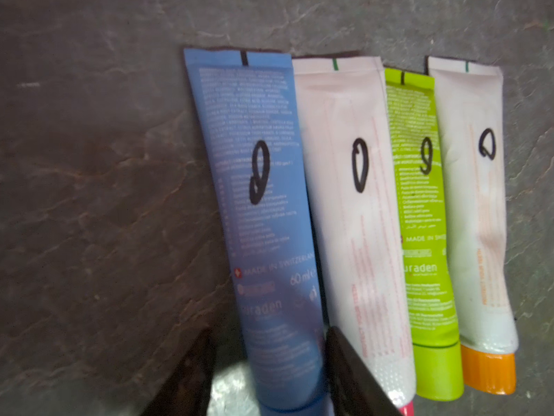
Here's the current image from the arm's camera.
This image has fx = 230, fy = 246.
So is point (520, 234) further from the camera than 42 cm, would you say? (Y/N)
N
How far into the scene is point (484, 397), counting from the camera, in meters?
0.161 m, roughly.
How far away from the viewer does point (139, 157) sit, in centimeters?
8.9 cm.
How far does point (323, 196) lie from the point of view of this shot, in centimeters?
The depth is 10.1 cm.
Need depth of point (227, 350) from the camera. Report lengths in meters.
Its depth is about 0.101 m.
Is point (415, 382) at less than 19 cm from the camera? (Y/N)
Y
